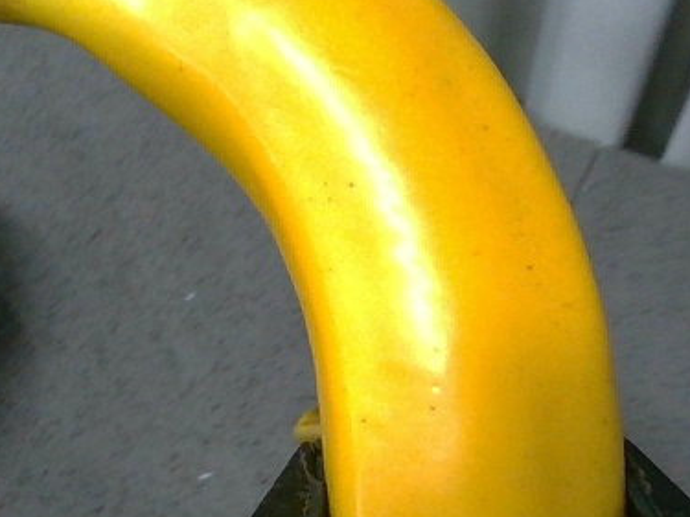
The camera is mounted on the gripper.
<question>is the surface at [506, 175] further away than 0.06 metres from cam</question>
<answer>yes</answer>
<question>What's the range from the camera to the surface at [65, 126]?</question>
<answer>0.443 metres</answer>
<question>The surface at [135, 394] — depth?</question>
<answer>0.333 metres</answer>
